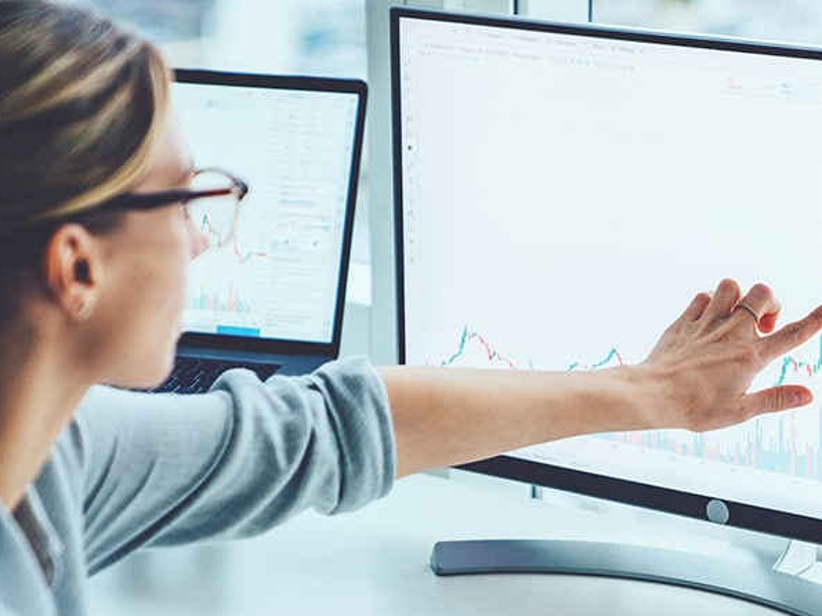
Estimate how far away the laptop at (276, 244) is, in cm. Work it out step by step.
Opposite edges: (274, 74), (260, 377)
Actual size ~ 30.3 cm
Size in the image = sqrt((274 - 260)**2 + (377 - 74)**2) = 303 px
Focal length ~ 1650 px
Distance from the camera = focal length * actual size / size in the image = 1650 * 30.3 / 303 = 165.0 cm
